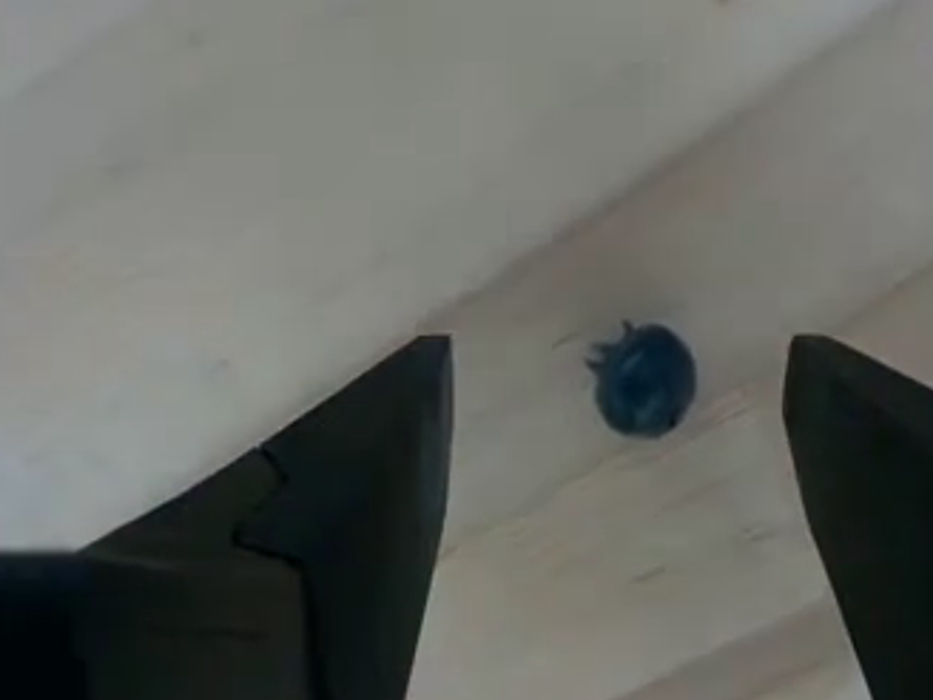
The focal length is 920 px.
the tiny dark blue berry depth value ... 12.9 centimetres
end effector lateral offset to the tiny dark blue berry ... right by 0.8 centimetres
